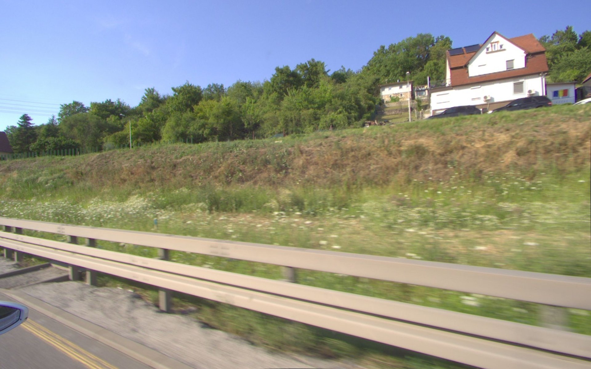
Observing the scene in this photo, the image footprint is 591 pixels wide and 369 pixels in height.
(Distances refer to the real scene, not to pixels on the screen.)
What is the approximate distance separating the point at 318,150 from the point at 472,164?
9.53 meters

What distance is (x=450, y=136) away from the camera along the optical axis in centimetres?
1828

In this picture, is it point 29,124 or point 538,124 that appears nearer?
point 538,124

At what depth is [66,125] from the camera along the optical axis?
76565 mm

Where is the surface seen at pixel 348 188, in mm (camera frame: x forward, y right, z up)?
(17744, 3083, 86)

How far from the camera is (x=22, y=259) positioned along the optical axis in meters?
6.73

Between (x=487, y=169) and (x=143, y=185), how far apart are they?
23547 mm

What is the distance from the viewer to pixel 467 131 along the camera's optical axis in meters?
20.0

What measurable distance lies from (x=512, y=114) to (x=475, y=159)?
26.6ft

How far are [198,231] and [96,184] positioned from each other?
83.2 feet

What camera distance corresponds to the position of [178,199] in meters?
18.5

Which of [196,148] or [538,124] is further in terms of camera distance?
[196,148]

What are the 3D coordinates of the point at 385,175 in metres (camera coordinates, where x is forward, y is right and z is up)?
(17.95, 5.33, 0.83)

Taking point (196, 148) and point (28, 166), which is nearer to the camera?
point (196, 148)

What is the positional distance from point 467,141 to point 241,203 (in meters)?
14.1

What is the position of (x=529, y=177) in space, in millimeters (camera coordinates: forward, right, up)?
(15121, 11677, 600)

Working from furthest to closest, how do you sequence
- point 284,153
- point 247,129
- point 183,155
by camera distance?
1. point 247,129
2. point 183,155
3. point 284,153

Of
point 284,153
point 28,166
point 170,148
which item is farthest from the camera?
point 28,166

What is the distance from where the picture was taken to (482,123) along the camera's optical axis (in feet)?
71.9

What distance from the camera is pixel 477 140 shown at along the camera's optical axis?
60.0 feet

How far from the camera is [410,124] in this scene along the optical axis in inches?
974

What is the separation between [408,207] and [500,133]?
1168 centimetres

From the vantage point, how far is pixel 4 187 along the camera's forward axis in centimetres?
3161
